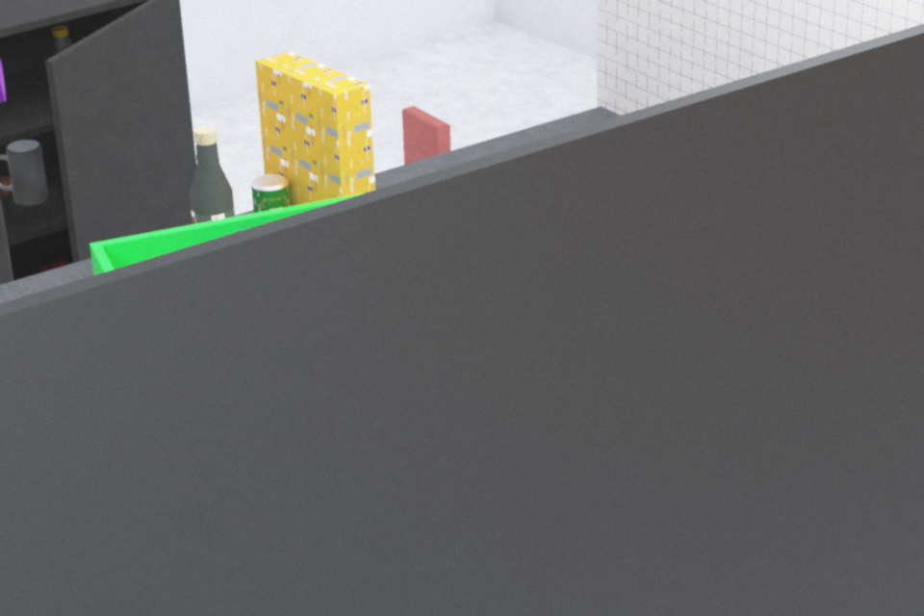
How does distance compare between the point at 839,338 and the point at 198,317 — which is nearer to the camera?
the point at 198,317

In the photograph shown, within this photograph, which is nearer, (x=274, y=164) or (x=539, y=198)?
(x=539, y=198)

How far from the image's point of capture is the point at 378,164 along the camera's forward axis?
5260mm

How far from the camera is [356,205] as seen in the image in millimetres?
1618

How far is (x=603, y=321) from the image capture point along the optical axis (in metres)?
1.851

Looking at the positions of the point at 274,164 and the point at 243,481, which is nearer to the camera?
the point at 243,481

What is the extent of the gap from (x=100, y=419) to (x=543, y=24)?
472.8 cm

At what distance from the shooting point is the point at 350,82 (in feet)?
8.260

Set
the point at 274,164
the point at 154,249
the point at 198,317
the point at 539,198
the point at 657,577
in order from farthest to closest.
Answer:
the point at 274,164, the point at 154,249, the point at 657,577, the point at 539,198, the point at 198,317

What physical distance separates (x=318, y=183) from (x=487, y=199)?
2.996 ft

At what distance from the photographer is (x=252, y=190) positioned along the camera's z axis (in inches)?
102.69

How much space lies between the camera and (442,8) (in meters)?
6.145

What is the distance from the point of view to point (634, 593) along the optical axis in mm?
2043

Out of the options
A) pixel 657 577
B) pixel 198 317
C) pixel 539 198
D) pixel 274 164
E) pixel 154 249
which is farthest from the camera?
pixel 274 164

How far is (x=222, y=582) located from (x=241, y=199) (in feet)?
11.305

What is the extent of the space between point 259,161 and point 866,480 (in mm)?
3321

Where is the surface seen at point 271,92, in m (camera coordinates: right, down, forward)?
(-0.267, -0.302, 2.597)

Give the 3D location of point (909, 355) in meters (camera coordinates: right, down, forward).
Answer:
(0.526, 0.056, 2.173)

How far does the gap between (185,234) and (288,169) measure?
280 mm

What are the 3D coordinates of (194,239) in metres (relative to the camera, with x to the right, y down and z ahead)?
(-0.347, -0.089, 2.403)

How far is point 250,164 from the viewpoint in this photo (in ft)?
17.336

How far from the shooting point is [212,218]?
100.86 inches

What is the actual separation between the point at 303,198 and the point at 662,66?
0.718 meters
